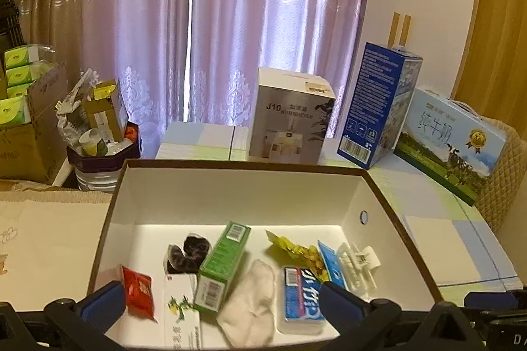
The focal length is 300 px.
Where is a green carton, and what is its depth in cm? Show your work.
Location: (225, 268)
Edges: (205, 259), (236, 274)
Size in pixels = sqrt((236 - 205)^2 + (274 - 259)^2) = 34 px
Physical size ≈ 3.5 cm
Depth = focal length * physical size / size in pixels = 300 * 3.5 / 34 = 30.9 cm
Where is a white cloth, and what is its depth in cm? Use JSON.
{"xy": [251, 309], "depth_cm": 28.1}
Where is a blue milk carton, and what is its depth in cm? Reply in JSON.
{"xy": [378, 103], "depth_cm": 51.6}
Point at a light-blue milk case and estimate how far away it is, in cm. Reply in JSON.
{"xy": [449, 139], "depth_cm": 54.2}
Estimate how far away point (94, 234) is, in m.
0.76
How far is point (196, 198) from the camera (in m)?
0.40
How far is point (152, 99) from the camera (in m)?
1.47
